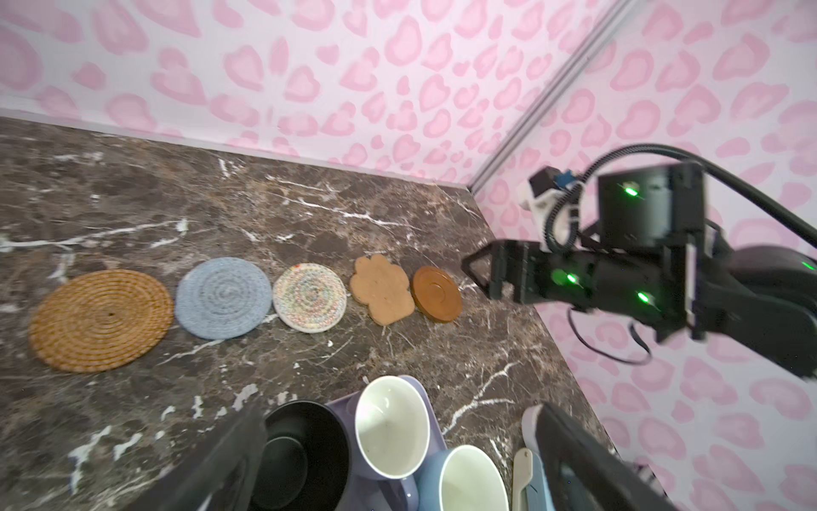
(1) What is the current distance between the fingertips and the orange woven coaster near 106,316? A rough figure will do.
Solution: Distance is 37 cm.
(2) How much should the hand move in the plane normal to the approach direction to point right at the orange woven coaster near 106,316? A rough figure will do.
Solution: Shift 30 cm left and 10 cm down.
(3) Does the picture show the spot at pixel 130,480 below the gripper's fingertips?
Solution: Yes.
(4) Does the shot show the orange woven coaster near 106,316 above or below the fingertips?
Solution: The orange woven coaster near 106,316 appears above the fingertips in the shot.
